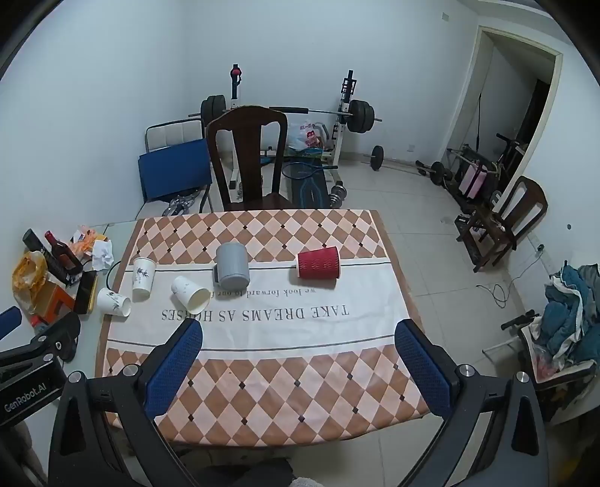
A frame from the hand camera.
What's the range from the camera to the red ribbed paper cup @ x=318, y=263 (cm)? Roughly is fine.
56 centimetres
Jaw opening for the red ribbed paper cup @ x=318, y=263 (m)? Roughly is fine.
0.11 metres
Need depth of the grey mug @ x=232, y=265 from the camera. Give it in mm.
521 millimetres
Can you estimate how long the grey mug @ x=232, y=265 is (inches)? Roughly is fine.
5 inches
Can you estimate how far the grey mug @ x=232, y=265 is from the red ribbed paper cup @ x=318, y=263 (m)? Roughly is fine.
0.20 metres
